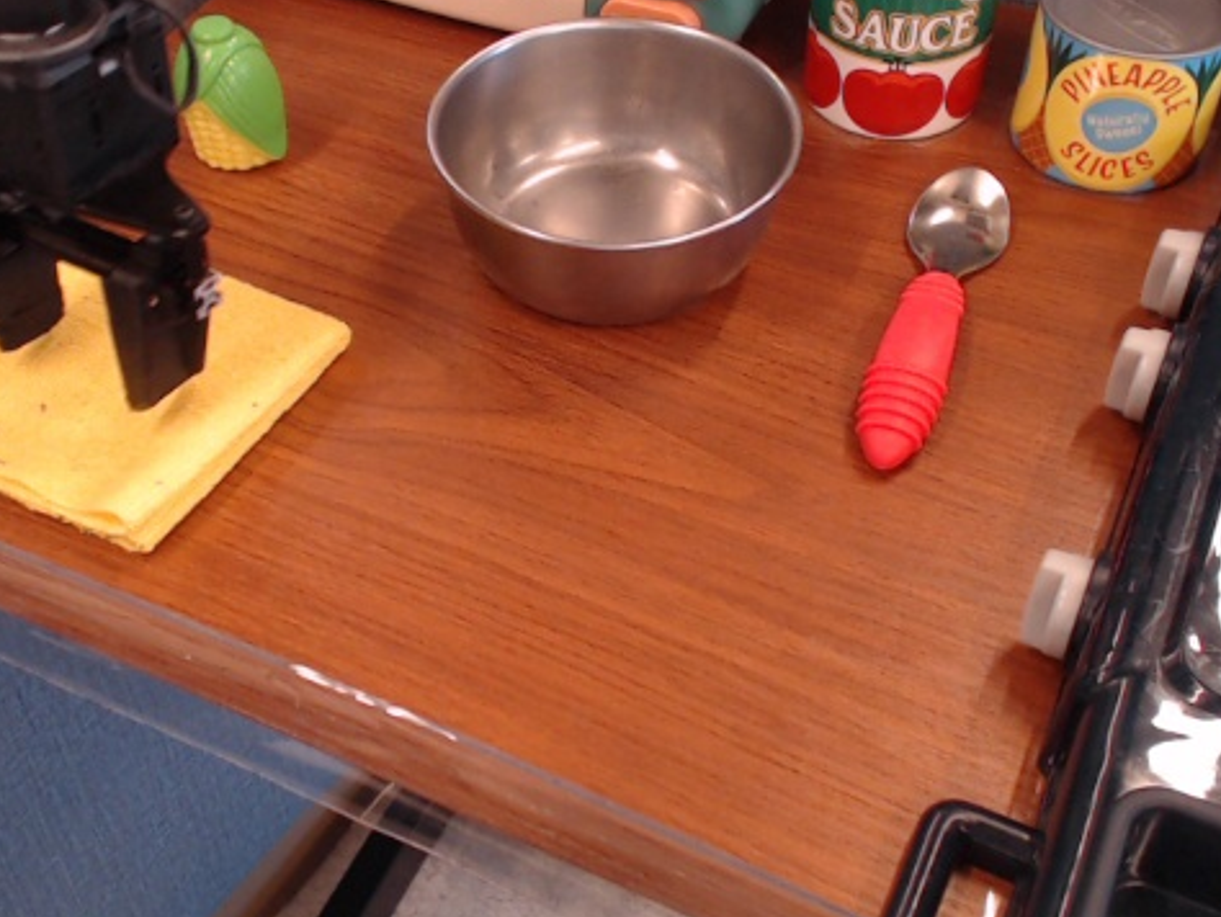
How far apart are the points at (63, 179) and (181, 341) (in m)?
0.061
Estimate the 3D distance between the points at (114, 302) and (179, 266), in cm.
2.1
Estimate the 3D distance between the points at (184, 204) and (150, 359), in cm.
4.6
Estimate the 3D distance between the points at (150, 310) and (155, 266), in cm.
1.2
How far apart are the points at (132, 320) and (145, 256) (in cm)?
1.8
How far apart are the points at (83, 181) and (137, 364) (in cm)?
5.3
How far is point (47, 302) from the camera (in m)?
0.488
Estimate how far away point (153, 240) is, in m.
0.429
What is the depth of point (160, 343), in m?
0.450
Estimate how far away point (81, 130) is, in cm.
41.8
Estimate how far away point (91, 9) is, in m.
0.414
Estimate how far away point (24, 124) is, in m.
0.414
